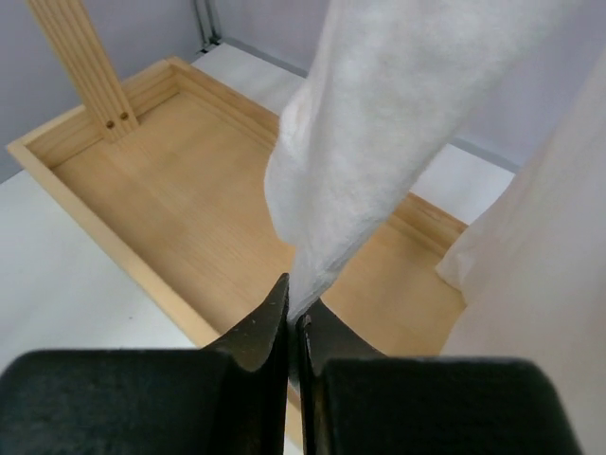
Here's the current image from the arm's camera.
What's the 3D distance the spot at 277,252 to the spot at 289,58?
368 millimeters

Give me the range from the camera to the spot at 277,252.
385 millimeters

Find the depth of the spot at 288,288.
126 millimeters

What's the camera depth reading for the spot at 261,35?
602 millimeters

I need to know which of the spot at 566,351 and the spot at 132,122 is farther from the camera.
the spot at 132,122

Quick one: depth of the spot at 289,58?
596 millimeters

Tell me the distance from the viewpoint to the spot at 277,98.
537 millimeters

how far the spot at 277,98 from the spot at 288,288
464 millimeters

